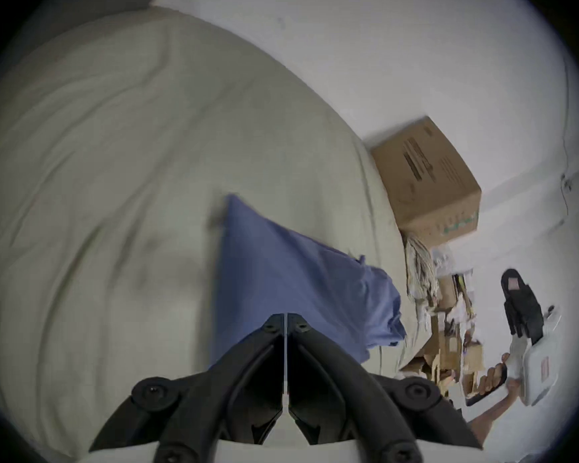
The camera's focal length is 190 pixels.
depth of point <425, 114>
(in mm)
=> About 838 mm
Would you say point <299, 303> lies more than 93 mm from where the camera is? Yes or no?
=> Yes
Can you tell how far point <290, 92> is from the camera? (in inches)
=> About 20.1 in
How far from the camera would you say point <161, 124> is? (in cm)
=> About 16.7 cm
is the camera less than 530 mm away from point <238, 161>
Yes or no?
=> Yes
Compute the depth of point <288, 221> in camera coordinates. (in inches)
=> About 10.3 in
